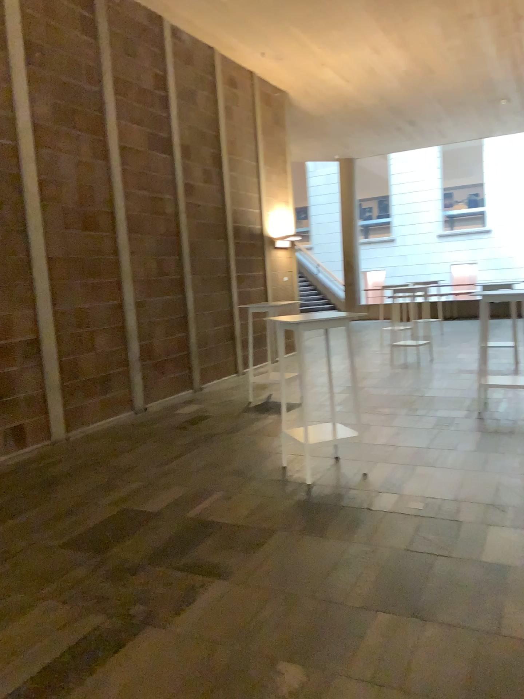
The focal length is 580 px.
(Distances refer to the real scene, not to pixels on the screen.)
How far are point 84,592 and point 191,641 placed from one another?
0.72 m

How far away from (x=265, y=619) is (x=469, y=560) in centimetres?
111

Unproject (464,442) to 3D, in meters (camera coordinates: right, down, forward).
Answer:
(1.61, 0.76, 4.65)

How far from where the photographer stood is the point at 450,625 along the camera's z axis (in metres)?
2.39

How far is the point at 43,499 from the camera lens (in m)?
4.09

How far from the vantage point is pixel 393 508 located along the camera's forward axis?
11.8ft

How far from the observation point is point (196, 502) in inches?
154

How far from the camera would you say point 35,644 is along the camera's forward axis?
2.44 m

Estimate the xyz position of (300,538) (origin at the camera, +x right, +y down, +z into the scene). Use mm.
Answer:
(210, 1075, 3275)

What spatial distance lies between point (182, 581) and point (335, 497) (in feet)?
4.25

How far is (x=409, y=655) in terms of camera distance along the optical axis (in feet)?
7.31

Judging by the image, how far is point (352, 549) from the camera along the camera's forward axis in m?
3.11

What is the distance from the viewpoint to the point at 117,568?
10.0 feet

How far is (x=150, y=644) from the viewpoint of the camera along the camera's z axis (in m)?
2.41

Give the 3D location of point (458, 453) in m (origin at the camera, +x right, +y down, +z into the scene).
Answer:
(1.50, 0.81, 4.44)

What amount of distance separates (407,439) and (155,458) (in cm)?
210
